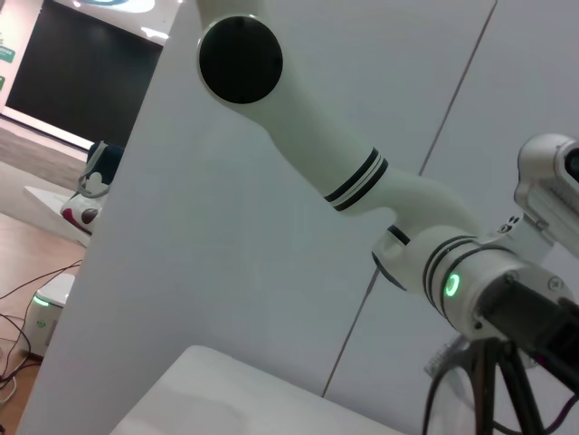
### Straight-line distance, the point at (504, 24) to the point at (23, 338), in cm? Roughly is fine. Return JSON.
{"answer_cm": 165}

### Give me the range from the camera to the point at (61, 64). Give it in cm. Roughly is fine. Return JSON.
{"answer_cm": 368}

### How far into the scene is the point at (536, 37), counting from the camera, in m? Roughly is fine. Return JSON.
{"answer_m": 0.66}

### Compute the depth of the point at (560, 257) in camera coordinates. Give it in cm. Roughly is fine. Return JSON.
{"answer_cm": 69}

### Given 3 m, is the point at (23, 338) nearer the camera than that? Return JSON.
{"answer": true}

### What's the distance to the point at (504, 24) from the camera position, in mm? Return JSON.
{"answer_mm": 663}

